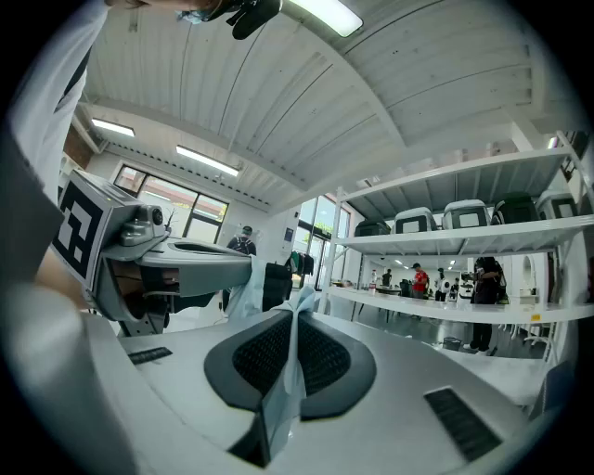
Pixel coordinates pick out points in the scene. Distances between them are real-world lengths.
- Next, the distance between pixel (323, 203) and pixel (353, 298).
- 517 cm
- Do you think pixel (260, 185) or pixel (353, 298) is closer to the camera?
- Pixel (353, 298)
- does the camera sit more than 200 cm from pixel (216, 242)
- Yep
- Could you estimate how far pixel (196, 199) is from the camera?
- 333 cm
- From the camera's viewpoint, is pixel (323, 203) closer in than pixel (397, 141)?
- Nope
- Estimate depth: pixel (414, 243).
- 84 cm
